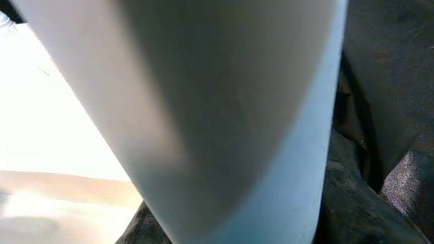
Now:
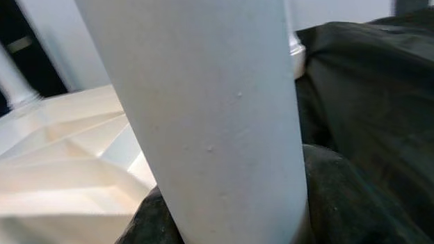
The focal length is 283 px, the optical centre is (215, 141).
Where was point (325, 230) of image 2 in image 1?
on the gripper
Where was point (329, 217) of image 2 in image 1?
on the gripper
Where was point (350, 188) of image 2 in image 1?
on the gripper
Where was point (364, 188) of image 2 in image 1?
on the gripper
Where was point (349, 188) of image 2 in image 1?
on the gripper
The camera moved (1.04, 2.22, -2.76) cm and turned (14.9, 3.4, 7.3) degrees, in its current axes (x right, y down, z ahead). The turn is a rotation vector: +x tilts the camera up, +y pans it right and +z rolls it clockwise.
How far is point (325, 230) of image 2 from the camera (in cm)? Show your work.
Match in image 1: it moves with the camera, so can't triangulate
Estimated depth ≈ 6.2 cm
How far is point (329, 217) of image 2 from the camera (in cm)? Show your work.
Match in image 1: it moves with the camera, so can't triangulate
Estimated depth ≈ 6.0 cm
